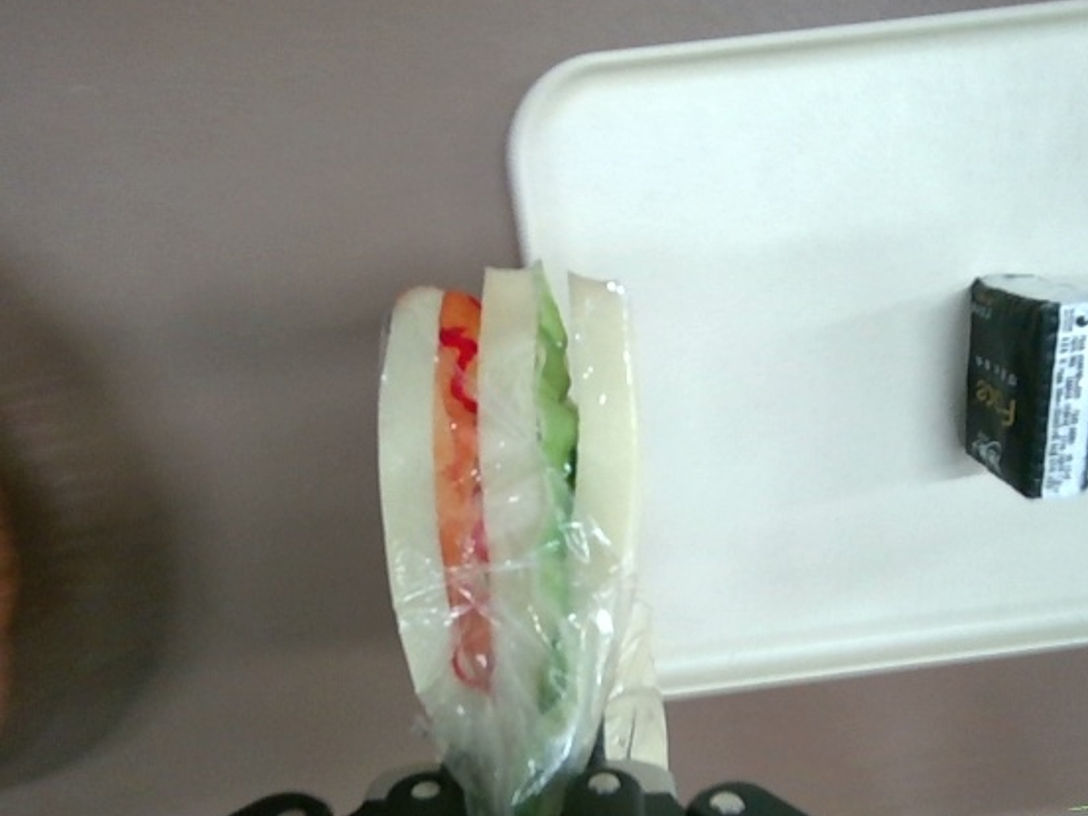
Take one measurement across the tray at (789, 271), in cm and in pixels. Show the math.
Real size: about 27.4 cm
Opposite edges: (878, 24), (951, 658)
Apparent size = sqrt((951 - 878)^2 + (658 - 24)^2) = 638 px
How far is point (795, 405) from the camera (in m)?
0.32
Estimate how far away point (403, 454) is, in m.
0.13
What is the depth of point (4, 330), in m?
0.29
